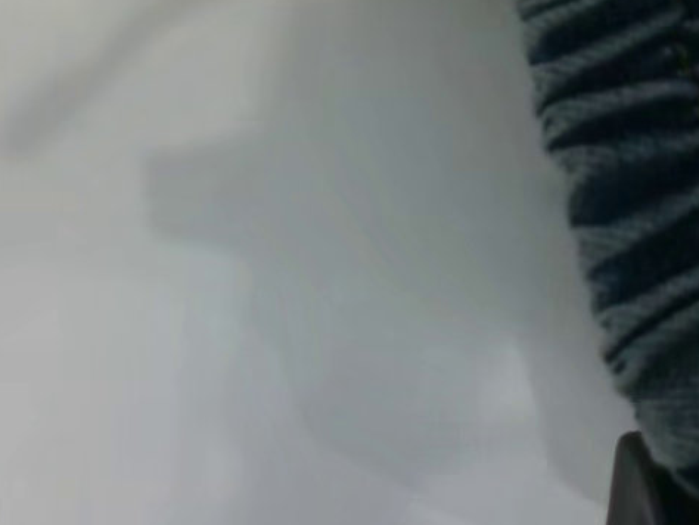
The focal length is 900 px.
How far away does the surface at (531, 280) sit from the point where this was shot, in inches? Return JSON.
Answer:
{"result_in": 6.9}
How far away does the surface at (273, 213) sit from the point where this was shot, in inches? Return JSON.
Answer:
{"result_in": 6.7}
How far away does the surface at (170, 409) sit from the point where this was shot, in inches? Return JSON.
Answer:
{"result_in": 7.1}
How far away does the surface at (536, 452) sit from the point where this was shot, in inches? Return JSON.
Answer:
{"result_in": 7.3}
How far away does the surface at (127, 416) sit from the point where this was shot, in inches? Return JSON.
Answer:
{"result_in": 7.1}
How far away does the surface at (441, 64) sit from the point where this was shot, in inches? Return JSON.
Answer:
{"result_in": 6.5}
